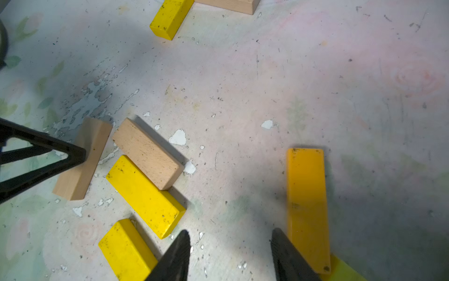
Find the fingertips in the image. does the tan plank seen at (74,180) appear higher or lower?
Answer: higher
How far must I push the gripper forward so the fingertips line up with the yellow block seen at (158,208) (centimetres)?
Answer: 4.8
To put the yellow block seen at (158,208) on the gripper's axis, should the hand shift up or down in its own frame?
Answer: down
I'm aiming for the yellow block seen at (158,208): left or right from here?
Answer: left
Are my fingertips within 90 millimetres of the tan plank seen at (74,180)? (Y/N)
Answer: N
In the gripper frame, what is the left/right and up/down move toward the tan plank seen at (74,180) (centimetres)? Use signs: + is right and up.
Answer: (-17.7, -2.8)
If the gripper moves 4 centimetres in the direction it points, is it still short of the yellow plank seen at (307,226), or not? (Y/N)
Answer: N
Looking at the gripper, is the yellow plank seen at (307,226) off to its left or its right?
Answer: right
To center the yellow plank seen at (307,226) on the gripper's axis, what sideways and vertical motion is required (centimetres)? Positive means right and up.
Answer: (6.5, -2.4)
